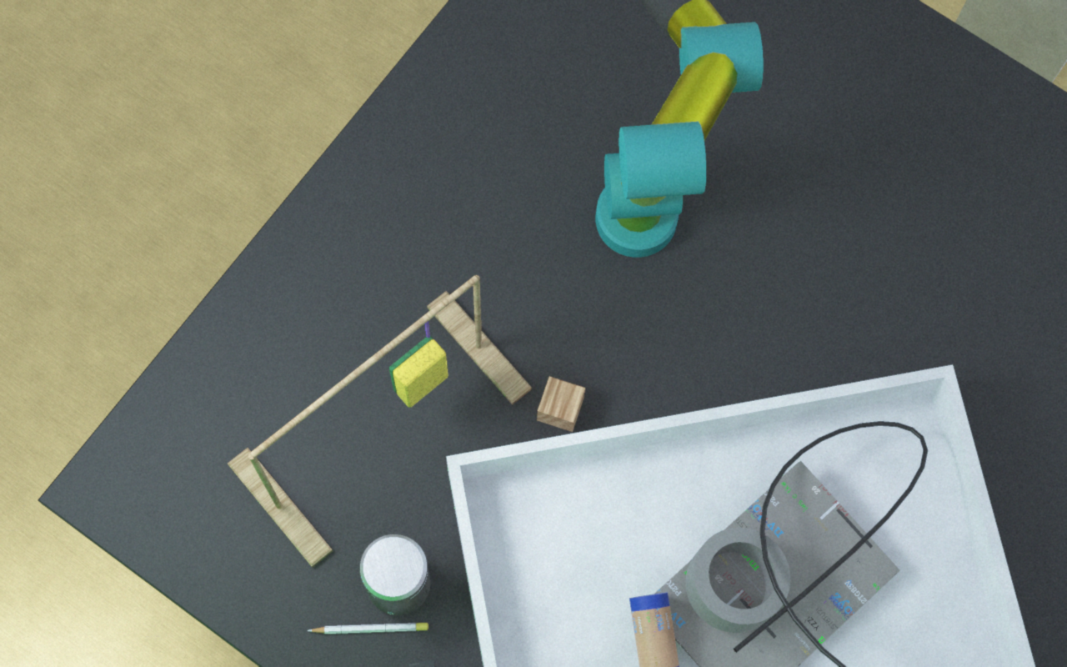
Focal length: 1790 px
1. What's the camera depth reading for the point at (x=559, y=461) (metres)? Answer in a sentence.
I'd say 2.12 m.
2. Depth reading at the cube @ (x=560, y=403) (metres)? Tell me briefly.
Close to 2.10 m.
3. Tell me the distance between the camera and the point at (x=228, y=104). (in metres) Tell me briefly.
Depth: 3.02 m.
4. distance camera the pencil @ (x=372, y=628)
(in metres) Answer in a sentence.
It's about 2.06 m away.
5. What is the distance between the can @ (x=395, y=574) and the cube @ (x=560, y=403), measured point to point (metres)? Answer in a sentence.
I'd say 0.29 m.
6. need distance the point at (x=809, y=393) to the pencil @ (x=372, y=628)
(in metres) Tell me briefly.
roughly 0.57 m
